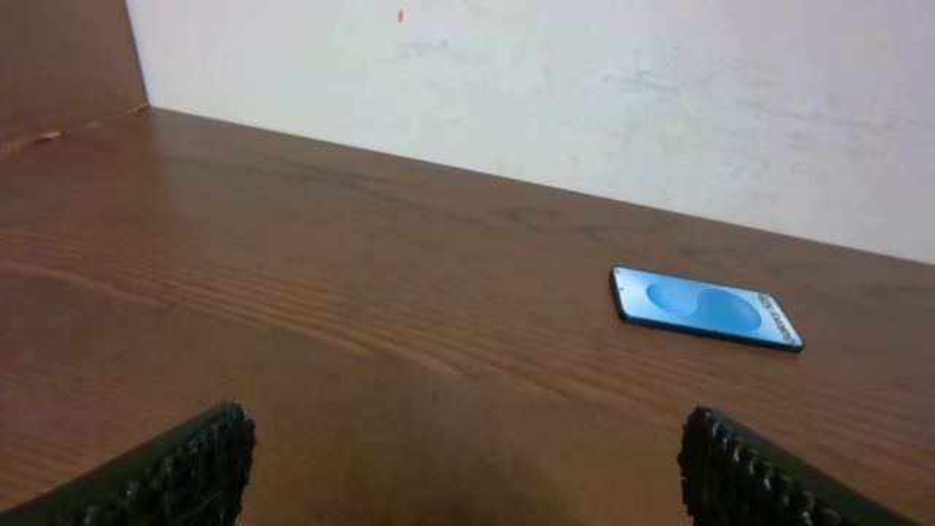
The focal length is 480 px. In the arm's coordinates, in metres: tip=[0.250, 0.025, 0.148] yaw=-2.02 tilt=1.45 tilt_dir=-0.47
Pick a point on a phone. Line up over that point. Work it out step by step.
Phone: at (663, 301)
Where the gripper would land: below the image
Gap right in the image ≈ 0.188 m
Gap up in the image ≈ 0.263 m
Image right, in the arm's axes = (cos(yaw), sin(yaw)) = (cos(-2.02), sin(-2.02)) = (-0.434, -0.901)
Image up, in the arm's axes = (-sin(yaw), cos(yaw)) = (0.901, -0.434)
Move = gap right × image right + gap up × image up = 0.188 × (-0.434, -0.901) + 0.263 × (0.901, -0.434) = (0.155, -0.284) m
New position = tip + move = (0.250, 0.025) + (0.155, -0.284) = (0.405, -0.259) m
Length of the move = √(0.155² + (-0.284)²) = 0.324 m
Lined up before moving (within 0.02 m)? 0.324 ≥ 0.02, so no
